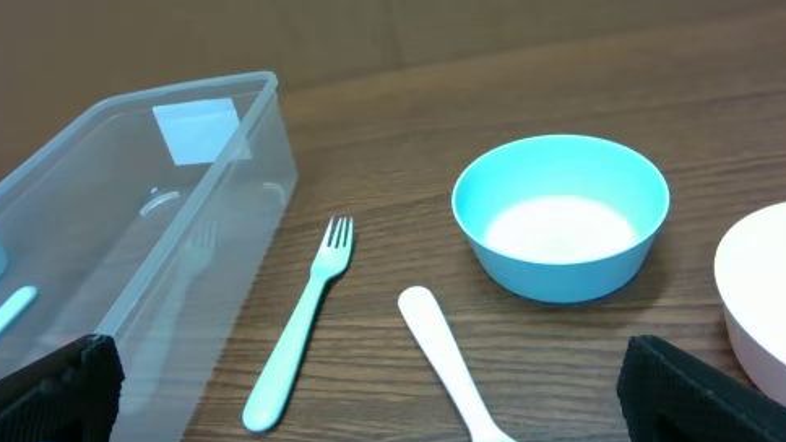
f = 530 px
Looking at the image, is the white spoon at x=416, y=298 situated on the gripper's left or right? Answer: right
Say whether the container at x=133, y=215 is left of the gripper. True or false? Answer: true
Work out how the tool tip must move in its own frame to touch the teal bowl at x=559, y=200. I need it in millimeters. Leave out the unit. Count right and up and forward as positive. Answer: (134, -96, 251)
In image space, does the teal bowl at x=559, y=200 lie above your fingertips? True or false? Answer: true
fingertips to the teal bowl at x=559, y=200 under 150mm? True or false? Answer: false
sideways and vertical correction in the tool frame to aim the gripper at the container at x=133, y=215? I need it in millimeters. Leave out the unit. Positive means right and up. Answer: (-214, -166)
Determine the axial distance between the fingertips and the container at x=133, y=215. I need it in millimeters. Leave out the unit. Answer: 353
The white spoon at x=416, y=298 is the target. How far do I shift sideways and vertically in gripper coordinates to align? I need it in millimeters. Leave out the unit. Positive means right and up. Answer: (32, -131)
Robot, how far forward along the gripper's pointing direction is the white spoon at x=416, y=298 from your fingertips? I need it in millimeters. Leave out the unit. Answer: 189
